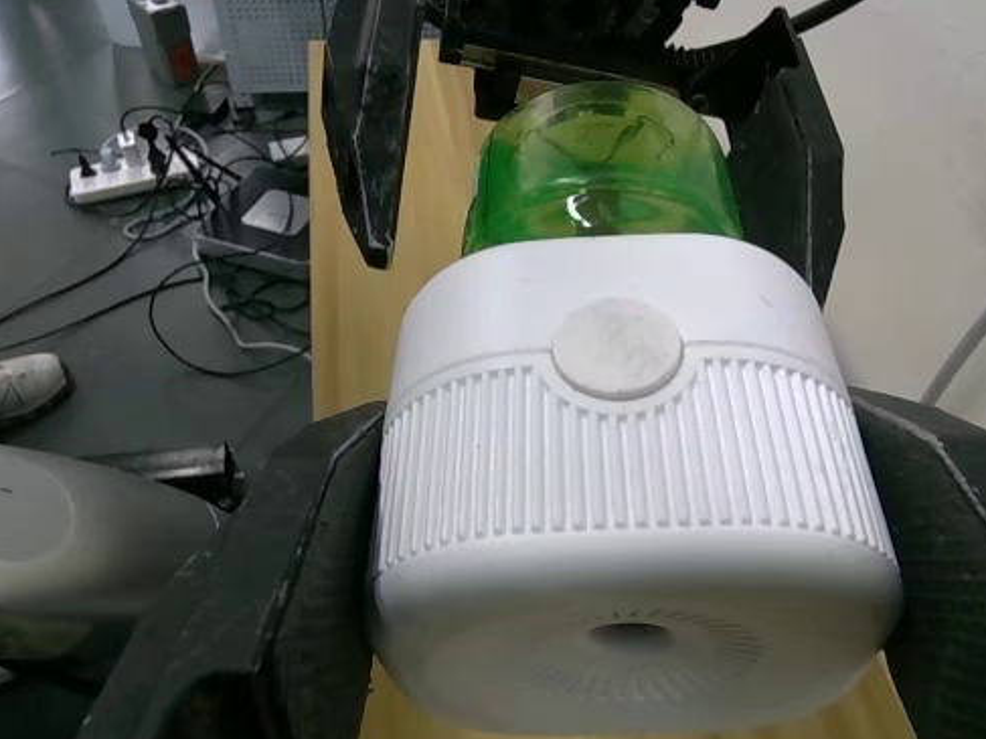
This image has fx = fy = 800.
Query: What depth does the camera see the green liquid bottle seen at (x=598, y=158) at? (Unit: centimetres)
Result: 11.1 cm
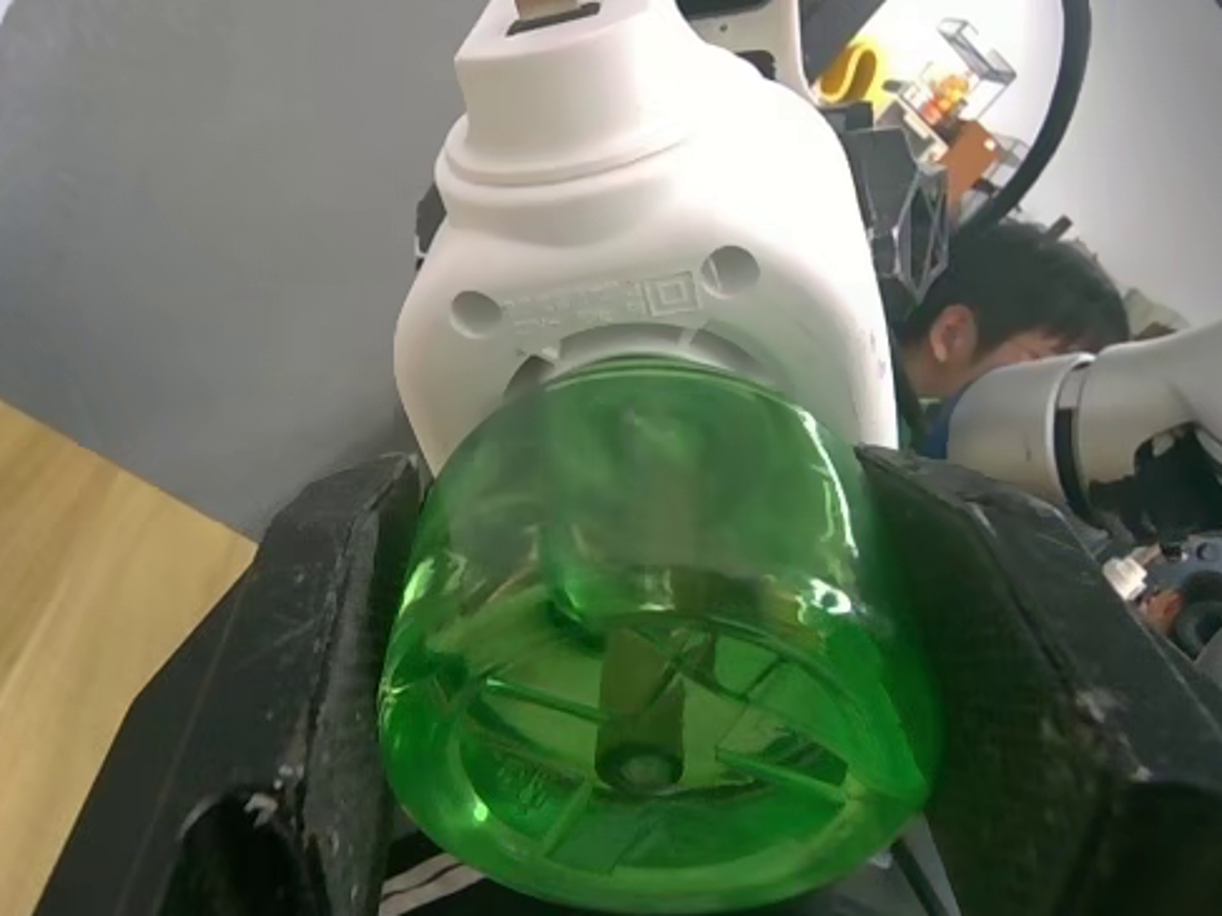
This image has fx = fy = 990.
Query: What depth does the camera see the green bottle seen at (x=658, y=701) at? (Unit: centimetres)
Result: 7.7 cm
